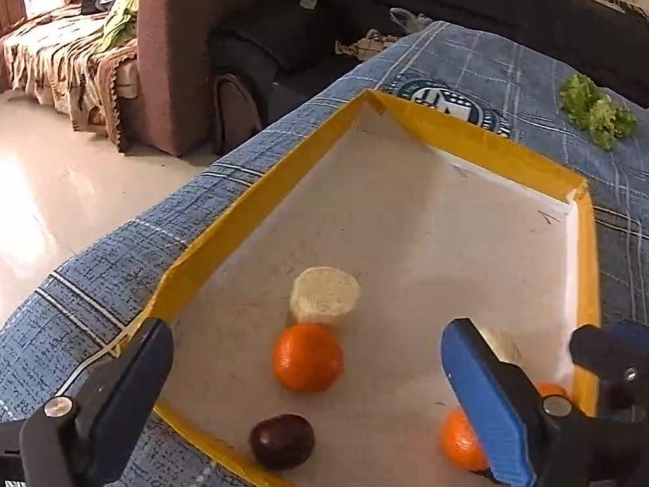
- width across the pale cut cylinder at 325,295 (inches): 1.4
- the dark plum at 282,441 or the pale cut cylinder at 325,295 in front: dark plum
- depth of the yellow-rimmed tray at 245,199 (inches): 9.4
